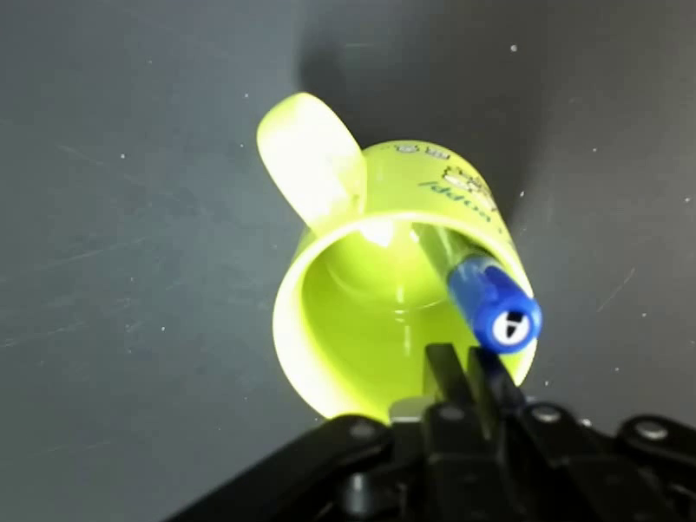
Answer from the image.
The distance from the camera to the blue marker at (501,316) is 15.7 centimetres.
